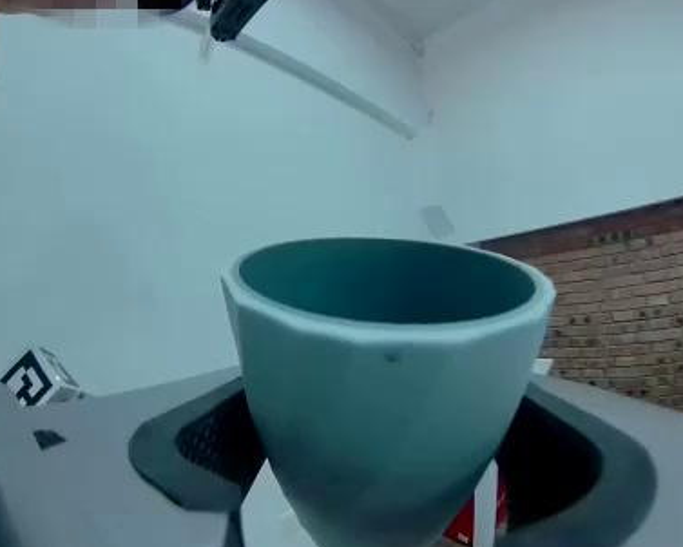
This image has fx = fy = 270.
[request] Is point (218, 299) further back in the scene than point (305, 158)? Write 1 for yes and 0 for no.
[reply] 0
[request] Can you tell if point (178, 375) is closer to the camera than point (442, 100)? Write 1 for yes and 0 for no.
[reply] 1
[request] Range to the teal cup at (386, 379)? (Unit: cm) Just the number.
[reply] 4.2
